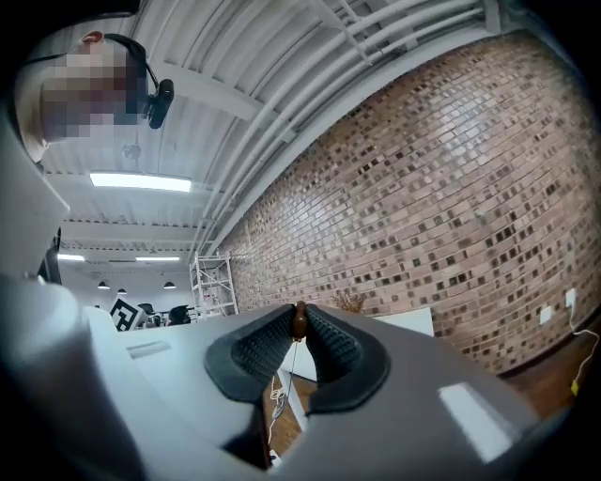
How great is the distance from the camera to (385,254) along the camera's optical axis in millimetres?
840

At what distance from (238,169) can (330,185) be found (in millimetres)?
1573

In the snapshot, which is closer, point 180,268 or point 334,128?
point 334,128

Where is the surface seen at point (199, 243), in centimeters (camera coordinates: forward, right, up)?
(317.9, -261.5, -17.1)

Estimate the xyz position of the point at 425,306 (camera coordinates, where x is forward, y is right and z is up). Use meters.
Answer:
(0.641, 0.744, -0.418)

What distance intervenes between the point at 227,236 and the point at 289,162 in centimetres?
200.4

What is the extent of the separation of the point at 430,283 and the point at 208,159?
8.735ft

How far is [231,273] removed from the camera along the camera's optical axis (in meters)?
2.499

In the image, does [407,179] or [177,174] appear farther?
[177,174]

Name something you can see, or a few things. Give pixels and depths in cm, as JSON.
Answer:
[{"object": "spoon", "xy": [298, 322], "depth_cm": 9.7}]

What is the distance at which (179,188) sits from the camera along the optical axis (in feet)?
4.131

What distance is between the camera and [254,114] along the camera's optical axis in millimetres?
1083

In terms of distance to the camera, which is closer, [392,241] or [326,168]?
[392,241]

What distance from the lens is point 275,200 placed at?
1633 millimetres

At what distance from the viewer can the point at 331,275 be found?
1.110 metres

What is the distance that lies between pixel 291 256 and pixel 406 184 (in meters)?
1.146

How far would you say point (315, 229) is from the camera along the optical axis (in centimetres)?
123.2

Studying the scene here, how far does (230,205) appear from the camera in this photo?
245.7 cm
